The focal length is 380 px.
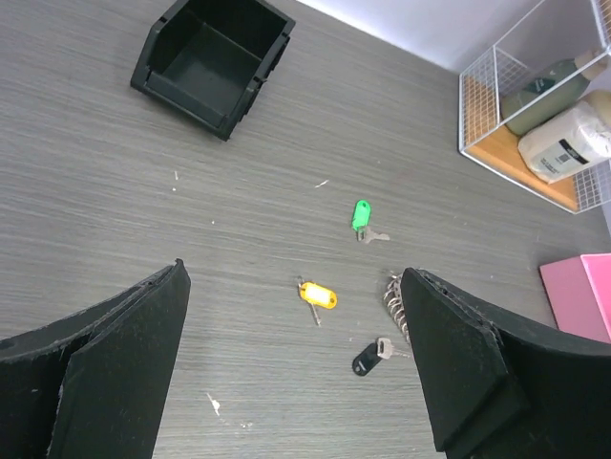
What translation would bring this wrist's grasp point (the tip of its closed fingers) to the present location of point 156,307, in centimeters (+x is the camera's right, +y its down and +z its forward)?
(-4.2, 0.5, -3.6)

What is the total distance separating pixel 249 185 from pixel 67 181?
18.9 cm

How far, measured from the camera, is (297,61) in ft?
1.835

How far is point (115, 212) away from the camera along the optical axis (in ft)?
1.240

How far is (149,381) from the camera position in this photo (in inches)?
4.26

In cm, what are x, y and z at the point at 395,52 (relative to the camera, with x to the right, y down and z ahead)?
(16.1, -32.2, 67.0)

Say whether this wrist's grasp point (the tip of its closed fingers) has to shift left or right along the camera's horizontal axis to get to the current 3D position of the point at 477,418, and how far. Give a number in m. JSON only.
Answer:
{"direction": "right", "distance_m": 0.044}

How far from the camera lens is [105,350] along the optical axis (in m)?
0.084

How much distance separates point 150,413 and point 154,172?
344 mm

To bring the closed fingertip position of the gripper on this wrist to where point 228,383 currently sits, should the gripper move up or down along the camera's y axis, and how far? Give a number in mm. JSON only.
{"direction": "down", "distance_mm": 132}

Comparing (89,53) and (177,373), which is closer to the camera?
(177,373)

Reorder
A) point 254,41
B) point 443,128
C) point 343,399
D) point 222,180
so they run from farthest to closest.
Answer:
point 443,128
point 254,41
point 222,180
point 343,399

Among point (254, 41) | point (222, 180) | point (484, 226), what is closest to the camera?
point (222, 180)

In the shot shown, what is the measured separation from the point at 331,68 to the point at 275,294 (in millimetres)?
371

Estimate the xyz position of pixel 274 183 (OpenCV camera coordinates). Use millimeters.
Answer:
(-40, -60, 470)

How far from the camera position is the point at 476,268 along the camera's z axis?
1.870 ft

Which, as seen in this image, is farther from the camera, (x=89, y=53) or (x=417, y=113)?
(x=417, y=113)

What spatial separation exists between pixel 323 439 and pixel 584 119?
647 mm

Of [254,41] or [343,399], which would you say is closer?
[343,399]

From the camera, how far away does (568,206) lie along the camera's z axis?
0.723 m

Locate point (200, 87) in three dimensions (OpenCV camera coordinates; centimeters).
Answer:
(-13.4, -18.0, 46.8)

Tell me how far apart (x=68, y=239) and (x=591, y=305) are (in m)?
0.693

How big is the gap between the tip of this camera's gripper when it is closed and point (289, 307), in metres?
0.282

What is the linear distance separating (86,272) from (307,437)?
27.3cm

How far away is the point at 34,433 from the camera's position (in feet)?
0.211

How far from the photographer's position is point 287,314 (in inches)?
16.50

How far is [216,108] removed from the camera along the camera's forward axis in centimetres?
46.6
